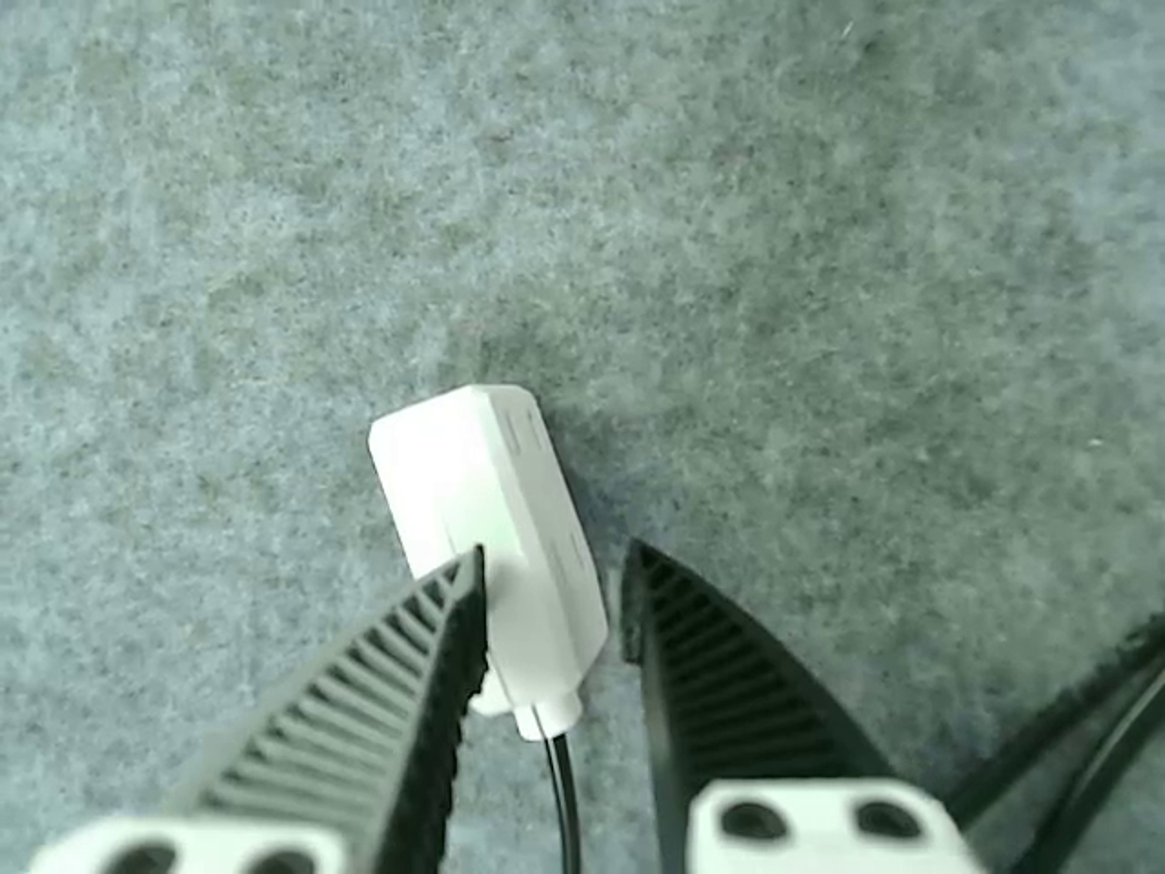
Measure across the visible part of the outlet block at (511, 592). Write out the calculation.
Real size ≈ 5.7 cm
Endpoints: (441, 396), (562, 732)
Size in pixels = √((562 - 441)² + (732 - 396)²) = 357 px
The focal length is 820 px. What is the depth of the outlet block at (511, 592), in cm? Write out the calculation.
Depth = focal length × real size / size in pixels = 820 × 5.7 / 357 = 13.1 cm
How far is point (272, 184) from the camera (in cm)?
15.5
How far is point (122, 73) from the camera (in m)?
0.158
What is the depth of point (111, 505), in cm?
15.6
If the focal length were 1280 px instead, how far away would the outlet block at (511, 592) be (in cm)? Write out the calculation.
Depth = focal length × real size / size in pixels = 1280 × 5.7 / 357 = 20.4 cm
